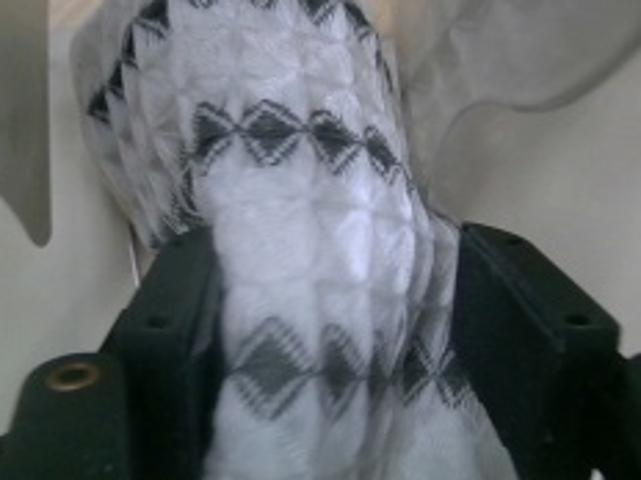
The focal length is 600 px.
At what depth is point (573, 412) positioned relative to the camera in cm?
7.2

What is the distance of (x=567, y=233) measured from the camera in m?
0.152

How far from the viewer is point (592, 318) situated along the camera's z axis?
2.78 inches

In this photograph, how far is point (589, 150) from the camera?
0.162 meters

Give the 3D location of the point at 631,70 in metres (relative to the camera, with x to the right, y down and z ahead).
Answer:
(0.087, -0.048, 0.173)

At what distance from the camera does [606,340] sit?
0.228 feet

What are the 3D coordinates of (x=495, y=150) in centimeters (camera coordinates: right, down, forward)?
(4.6, -2.4, 16.1)

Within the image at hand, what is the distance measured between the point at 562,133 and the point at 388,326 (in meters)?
0.104

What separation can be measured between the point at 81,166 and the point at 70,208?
12 mm

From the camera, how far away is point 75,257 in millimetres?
146

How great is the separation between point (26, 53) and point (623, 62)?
15.6 centimetres

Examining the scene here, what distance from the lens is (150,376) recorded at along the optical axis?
68 mm

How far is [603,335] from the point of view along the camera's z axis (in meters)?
0.069

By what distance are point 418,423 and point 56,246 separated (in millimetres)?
104

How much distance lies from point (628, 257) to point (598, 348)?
9.2cm

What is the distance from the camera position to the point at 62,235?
0.487 feet

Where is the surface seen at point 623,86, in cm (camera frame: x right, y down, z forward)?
(8.4, -4.3, 17.0)
